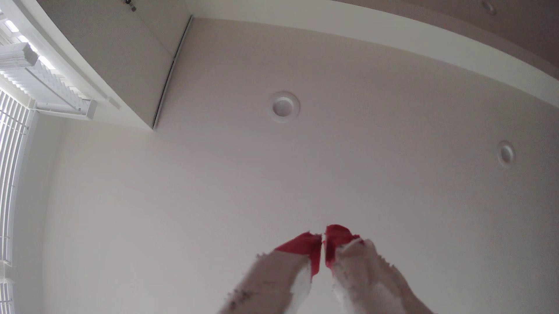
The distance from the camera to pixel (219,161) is 114 centimeters.
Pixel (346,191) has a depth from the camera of 113 centimeters.
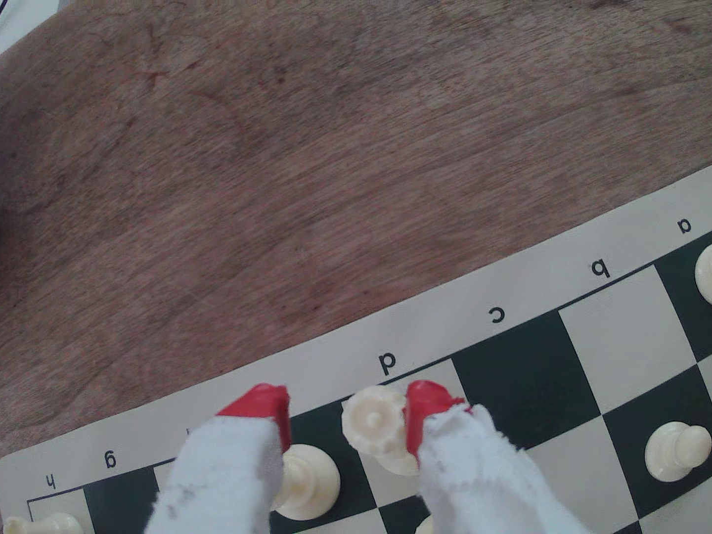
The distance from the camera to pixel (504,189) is 20 centimeters.
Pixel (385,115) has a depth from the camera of 22 centimeters.
